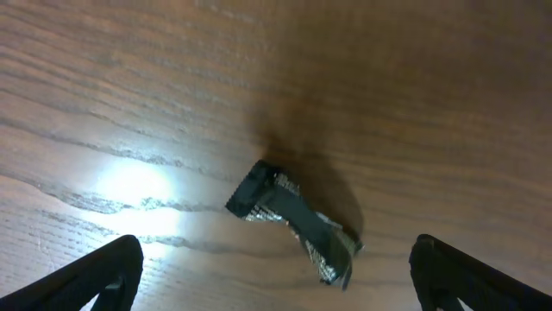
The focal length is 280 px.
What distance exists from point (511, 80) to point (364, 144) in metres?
0.081

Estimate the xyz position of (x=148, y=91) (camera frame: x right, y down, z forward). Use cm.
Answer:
(-6.6, -3.3, 14.8)

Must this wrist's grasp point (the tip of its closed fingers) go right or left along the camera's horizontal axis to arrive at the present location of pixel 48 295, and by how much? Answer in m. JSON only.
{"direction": "left", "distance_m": 0.044}

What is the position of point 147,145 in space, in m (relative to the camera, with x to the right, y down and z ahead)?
(-0.070, -0.005, 0.155)

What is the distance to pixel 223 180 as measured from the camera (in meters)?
0.158

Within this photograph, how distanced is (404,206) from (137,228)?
15.6cm

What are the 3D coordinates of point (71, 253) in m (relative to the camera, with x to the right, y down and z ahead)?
(-0.125, 0.061, 0.171)

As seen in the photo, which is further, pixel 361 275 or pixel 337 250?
pixel 361 275

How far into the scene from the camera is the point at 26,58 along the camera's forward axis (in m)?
0.145

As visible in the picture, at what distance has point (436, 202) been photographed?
0.158m

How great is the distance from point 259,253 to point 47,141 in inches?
5.36

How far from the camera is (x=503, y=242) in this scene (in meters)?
0.162

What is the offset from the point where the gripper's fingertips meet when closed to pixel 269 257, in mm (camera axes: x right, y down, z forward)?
(-2, 27, 73)

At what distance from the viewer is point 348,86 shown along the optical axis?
145 millimetres

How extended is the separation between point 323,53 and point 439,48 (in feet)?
0.192

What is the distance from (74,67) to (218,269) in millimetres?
138

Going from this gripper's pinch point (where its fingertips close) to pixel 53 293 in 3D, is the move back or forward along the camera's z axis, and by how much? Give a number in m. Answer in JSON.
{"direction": "back", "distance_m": 0.039}

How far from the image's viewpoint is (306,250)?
0.456 ft

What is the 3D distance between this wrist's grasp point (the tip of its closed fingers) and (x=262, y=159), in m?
0.068

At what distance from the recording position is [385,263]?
0.167m

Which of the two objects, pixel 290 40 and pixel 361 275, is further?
pixel 361 275

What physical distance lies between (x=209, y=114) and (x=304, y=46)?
6.1 cm

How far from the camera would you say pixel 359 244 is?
164mm

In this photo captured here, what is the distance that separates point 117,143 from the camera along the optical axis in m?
0.155
